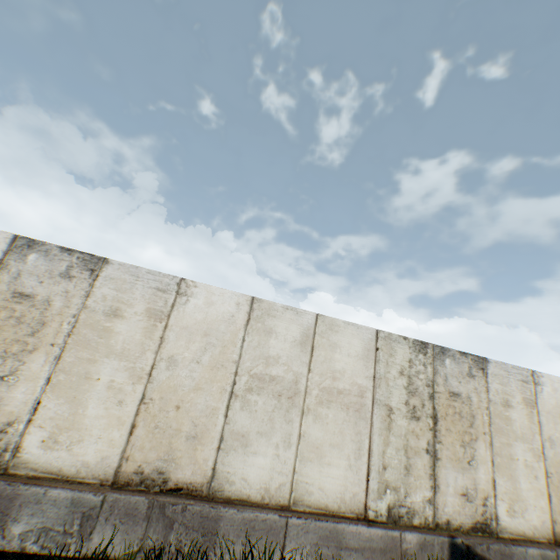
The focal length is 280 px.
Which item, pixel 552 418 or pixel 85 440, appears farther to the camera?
pixel 552 418

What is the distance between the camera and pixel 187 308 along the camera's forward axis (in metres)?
4.52

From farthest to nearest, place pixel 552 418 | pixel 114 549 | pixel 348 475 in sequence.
pixel 552 418 → pixel 348 475 → pixel 114 549

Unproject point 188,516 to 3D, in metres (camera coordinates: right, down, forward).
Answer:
(-1.20, 3.11, 3.68)

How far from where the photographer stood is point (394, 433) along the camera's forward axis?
4.76 metres

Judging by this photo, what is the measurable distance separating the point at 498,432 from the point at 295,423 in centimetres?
401

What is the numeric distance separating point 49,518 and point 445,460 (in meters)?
5.83

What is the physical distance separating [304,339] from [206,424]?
1996 mm

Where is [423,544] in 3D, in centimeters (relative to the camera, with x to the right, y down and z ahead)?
(220, 407, 430)

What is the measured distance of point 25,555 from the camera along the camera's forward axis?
3.39m

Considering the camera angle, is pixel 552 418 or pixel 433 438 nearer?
pixel 433 438

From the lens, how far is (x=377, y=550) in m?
4.12

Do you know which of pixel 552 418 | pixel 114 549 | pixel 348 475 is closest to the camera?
pixel 114 549

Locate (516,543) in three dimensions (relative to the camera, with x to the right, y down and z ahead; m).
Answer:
(3.96, 4.41, 4.68)

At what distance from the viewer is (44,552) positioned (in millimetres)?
3246

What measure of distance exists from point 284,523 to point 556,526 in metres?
5.06

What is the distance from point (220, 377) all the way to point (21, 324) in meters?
2.85

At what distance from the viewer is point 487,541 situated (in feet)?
15.0

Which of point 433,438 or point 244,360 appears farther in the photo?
point 433,438

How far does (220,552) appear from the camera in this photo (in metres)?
3.31

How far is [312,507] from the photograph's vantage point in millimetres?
4113

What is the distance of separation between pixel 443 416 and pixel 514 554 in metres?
2.27

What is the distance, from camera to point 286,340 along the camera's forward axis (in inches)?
188
